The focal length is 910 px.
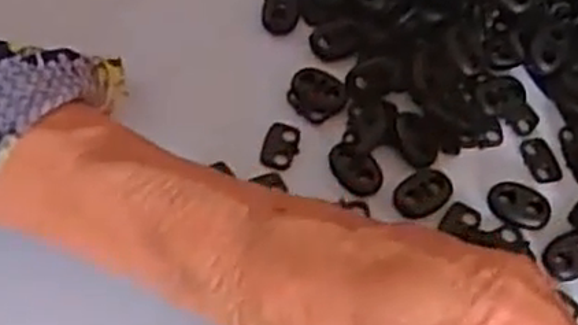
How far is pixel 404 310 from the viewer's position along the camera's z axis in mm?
225

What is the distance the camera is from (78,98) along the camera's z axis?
0.865 feet

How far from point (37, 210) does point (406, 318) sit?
109 mm

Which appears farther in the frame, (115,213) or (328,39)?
(328,39)

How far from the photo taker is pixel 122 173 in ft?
0.798

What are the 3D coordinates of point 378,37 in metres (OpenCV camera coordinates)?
(0.034, -0.047, 0.345)

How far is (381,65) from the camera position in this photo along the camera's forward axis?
0.344m

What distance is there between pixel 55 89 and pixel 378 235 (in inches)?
3.96

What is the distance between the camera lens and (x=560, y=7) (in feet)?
1.154

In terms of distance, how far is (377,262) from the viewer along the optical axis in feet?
0.752

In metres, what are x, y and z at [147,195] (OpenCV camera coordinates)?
(-0.037, 0.009, 0.240)

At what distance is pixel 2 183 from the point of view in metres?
0.258

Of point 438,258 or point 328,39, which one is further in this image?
point 328,39

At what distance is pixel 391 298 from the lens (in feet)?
0.740

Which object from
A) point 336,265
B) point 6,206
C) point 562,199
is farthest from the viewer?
point 562,199

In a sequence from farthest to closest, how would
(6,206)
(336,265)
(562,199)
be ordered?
(562,199) > (6,206) > (336,265)

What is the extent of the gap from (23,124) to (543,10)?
0.206m

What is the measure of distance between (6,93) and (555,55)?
0.202m

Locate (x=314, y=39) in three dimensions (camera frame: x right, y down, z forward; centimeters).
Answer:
(1.0, -4.8, 35.5)

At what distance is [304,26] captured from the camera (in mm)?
361

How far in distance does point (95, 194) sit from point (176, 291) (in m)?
0.034

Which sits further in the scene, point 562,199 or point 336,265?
point 562,199
